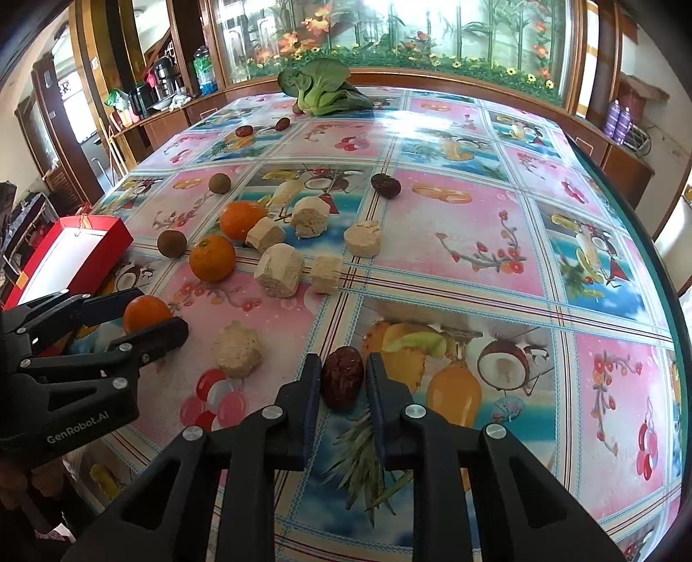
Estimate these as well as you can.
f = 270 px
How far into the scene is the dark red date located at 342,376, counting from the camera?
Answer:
11.0cm.
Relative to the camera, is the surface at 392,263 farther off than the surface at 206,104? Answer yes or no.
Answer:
No.
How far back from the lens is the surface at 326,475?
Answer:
9.6cm.
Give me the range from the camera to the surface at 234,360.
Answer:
11.7cm.
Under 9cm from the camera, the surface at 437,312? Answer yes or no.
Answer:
No.
